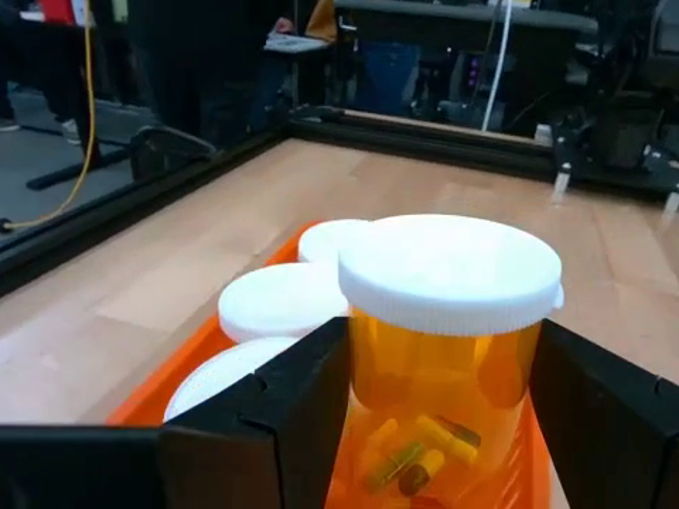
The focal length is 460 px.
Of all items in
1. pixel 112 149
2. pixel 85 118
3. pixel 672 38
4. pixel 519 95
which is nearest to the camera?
pixel 672 38

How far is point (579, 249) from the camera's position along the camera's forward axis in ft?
1.100

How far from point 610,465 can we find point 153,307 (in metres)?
0.237

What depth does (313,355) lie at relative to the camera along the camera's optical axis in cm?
8.3

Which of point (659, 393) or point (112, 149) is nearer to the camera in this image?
point (659, 393)

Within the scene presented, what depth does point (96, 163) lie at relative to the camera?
8.470ft

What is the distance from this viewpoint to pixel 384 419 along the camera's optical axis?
0.097 metres

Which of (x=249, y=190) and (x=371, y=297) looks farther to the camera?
(x=249, y=190)

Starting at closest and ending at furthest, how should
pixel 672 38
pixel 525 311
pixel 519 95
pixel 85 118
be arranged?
pixel 525 311, pixel 672 38, pixel 519 95, pixel 85 118

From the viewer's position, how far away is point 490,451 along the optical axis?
0.308ft

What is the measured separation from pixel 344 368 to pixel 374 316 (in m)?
0.013

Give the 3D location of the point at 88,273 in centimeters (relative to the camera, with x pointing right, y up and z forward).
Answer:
(-14.7, -1.1, 28.2)

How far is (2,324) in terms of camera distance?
0.239 metres

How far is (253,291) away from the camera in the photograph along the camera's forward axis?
164 mm

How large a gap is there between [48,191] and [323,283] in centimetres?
256.0

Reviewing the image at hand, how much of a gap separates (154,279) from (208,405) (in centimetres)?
23.2

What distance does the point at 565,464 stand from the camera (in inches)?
3.14

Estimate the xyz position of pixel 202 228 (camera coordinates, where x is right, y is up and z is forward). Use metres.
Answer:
(-0.097, 0.019, 0.338)

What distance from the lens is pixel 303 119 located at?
54.7 centimetres

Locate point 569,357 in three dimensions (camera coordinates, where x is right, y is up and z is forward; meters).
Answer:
(0.041, -0.018, 0.078)

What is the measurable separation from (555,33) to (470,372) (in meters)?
0.786

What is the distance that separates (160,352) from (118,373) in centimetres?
2.0
